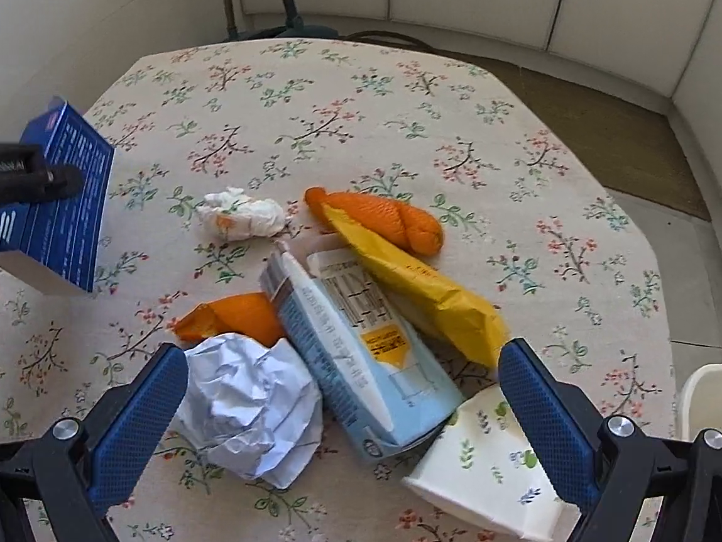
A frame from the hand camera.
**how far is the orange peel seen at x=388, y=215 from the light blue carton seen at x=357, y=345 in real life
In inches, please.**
Roughly 3.9 in.

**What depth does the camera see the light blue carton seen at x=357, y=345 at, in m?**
It's roughly 0.170 m from the lens.

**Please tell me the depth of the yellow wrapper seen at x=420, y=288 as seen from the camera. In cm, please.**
I'd estimate 17.4 cm.

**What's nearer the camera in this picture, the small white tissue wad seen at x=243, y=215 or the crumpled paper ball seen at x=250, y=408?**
The crumpled paper ball is closer.

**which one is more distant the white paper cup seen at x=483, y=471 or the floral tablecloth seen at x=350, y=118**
The floral tablecloth, it's more distant.

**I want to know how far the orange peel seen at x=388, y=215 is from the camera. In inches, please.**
Close to 9.6 in.

